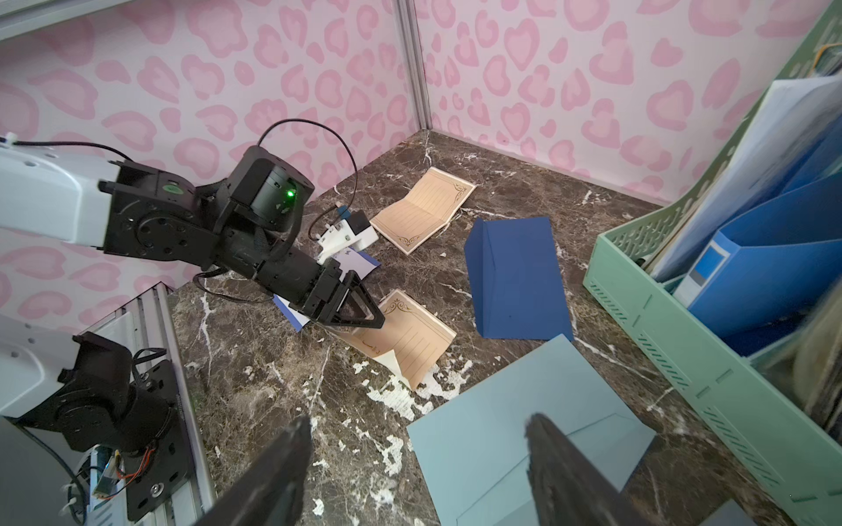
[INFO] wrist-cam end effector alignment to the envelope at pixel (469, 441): 0.05 m right / 0.22 m down
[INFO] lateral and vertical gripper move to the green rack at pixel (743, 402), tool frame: 0.27 m right / 0.12 m down
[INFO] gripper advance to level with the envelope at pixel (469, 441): 0.14 m
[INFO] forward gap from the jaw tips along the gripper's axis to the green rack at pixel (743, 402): 0.11 m
